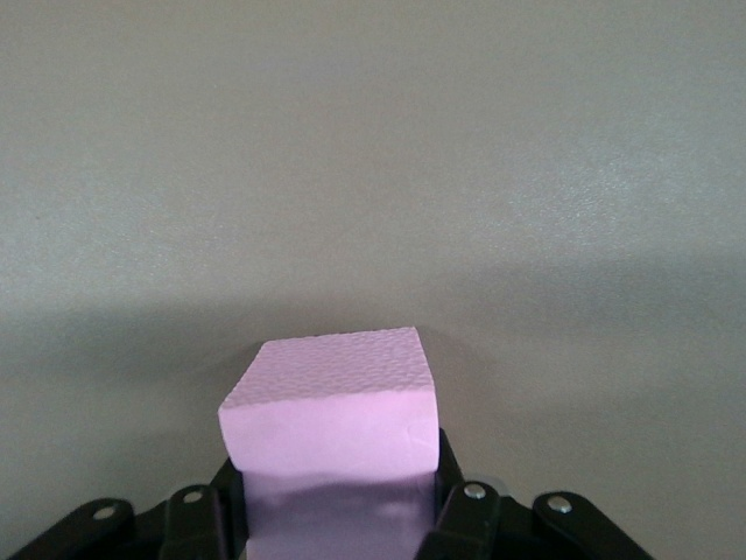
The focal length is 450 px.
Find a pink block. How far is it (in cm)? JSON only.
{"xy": [330, 417], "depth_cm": 12.0}
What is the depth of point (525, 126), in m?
0.18
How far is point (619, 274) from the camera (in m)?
0.18
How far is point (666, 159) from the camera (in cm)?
18.2
